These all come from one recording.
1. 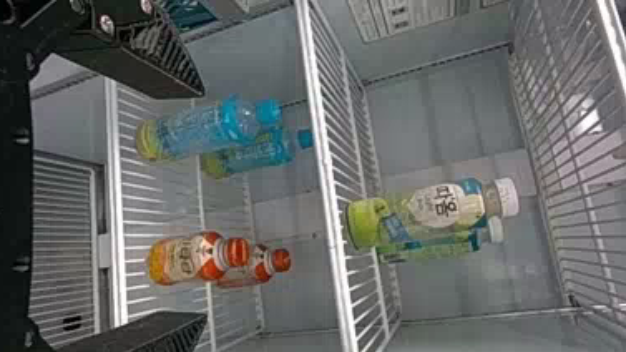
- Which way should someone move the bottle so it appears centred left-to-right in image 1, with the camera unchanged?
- left
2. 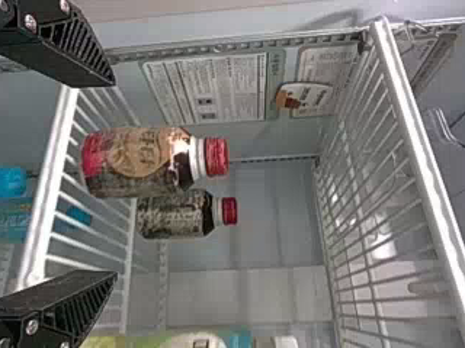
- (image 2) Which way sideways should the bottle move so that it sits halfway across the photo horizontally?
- right
